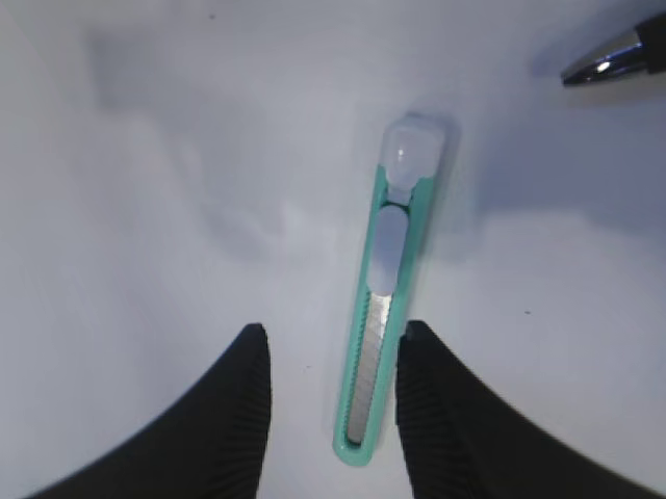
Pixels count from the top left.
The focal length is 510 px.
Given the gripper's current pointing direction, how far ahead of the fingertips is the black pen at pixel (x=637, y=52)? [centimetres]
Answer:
1
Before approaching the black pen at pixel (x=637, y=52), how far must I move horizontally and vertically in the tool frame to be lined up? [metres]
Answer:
0.06 right, 0.06 up
